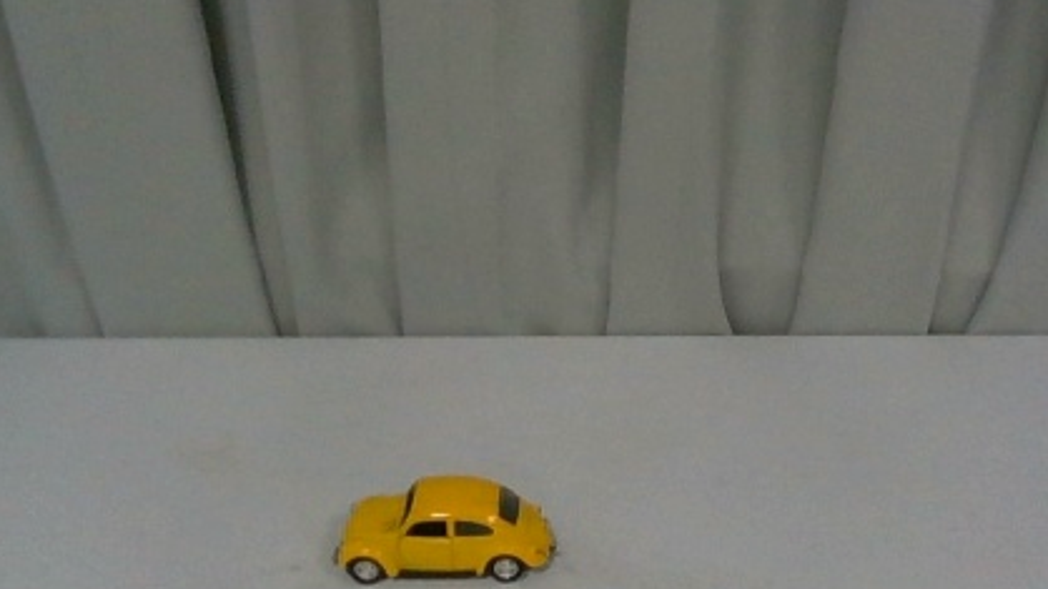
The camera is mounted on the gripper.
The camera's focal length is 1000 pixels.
> What's the depth of the toy car in this frame?
approximately 45.2 cm
> Quick one: is the toy car under 6 cm wide? Yes or no?
yes
> How long does the toy car measure from end to end?
approximately 9.6 cm
